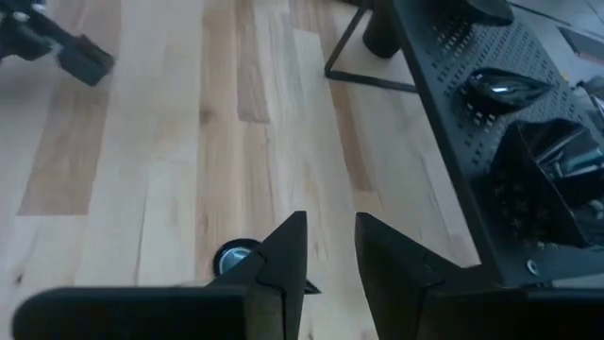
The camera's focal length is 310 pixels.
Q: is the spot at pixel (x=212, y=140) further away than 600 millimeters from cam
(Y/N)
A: N.
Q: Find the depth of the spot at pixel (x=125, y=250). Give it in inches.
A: Measured from the camera, the spot at pixel (x=125, y=250) is 10.0 inches away.
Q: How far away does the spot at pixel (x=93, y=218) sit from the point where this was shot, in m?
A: Seen from the camera, the spot at pixel (x=93, y=218) lies at a depth of 0.256 meters.
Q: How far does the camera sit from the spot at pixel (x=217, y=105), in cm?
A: The estimated depth of the spot at pixel (x=217, y=105) from the camera is 35.3 centimeters.
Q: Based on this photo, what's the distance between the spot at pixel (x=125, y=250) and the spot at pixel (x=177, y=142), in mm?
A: Taking depth into account, the spot at pixel (x=125, y=250) and the spot at pixel (x=177, y=142) are 115 millimeters apart.
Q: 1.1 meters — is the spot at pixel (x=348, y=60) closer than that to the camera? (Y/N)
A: Y.
